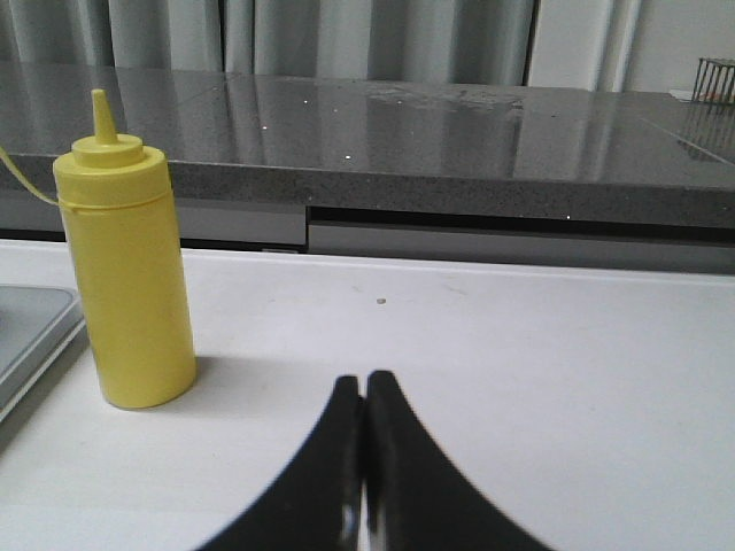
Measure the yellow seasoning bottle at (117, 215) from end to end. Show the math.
True size: about 19.8 cm
Edge pixels: (96, 89), (151, 405)
Apparent size = sqrt((151 - 96)^2 + (405 - 89)^2) = 321 px
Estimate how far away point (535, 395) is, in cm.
40.3
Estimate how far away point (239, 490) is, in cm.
31.9
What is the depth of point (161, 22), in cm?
112.0
